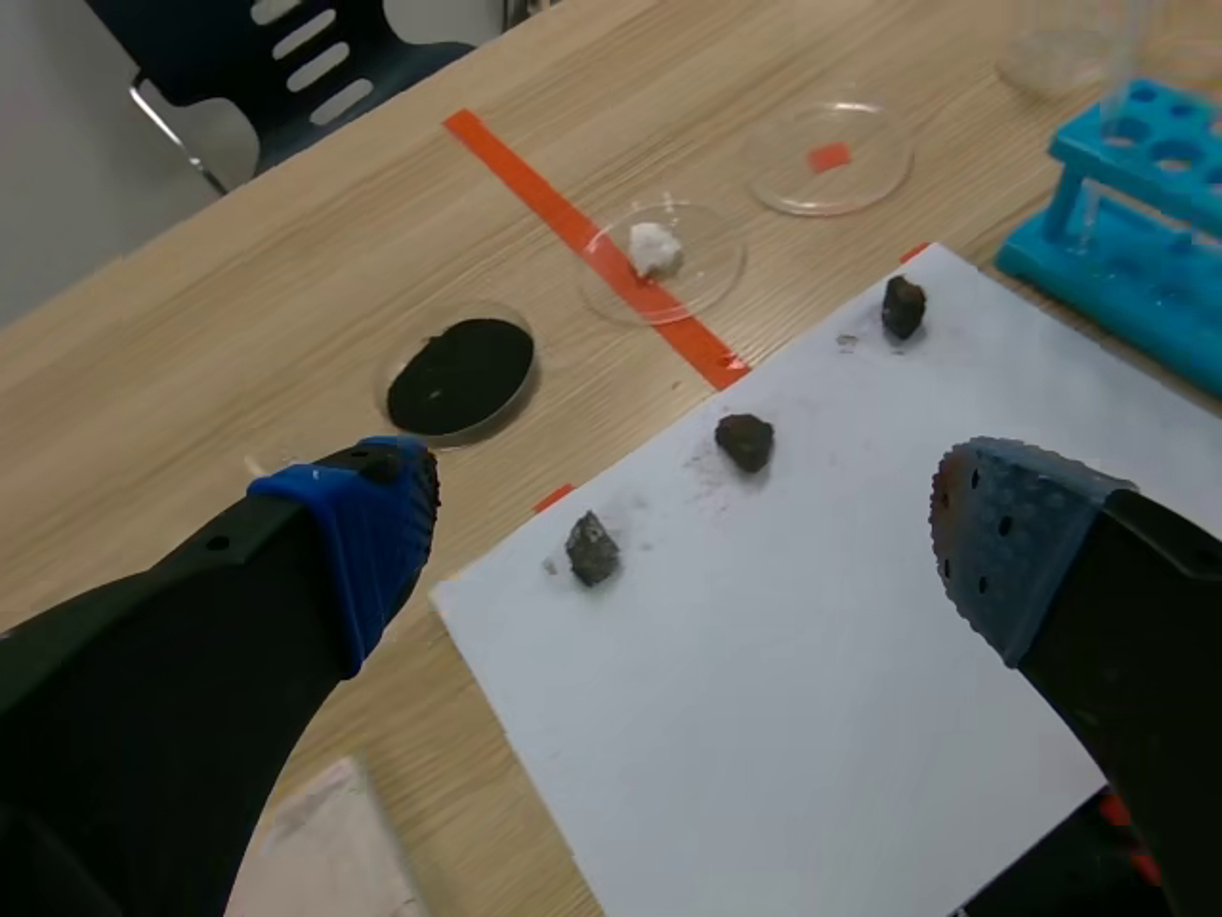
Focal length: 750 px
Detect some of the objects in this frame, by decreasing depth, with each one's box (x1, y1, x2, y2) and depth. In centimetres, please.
1. black chair: [86, 0, 472, 195]; 100.3 cm
2. petri dish: [747, 101, 913, 216]; 42.5 cm
3. orange tape strip: [808, 141, 852, 176]; 42.3 cm
4. glass beaker: [997, 0, 1123, 96]; 41.1 cm
5. petri dish: [579, 197, 747, 325]; 40.1 cm
6. white cotton ball: [630, 222, 684, 279]; 39.6 cm
7. petri dish: [376, 300, 538, 449]; 39.2 cm
8. orange tape strip: [445, 109, 750, 390]; 37.2 cm
9. dark rock: [882, 275, 926, 340]; 33.5 cm
10. blue test tube rack: [997, 80, 1222, 395]; 33.2 cm
11. dark rock: [714, 415, 773, 474]; 31.9 cm
12. dark rock: [565, 512, 619, 586]; 30.5 cm
13. white paper sheet: [433, 246, 1222, 917]; 28.6 cm

